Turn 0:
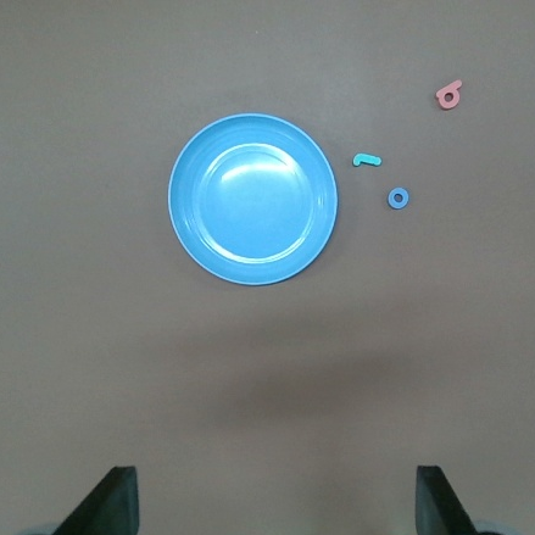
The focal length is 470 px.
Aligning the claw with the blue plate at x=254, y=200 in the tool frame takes 5.6 cm to the left and 14.3 cm up.
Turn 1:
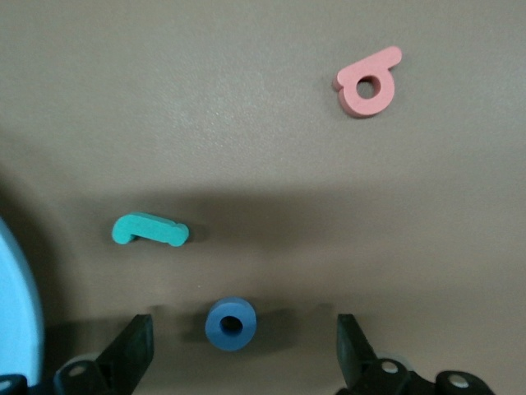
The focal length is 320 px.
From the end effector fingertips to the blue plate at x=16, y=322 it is 9.9 cm.
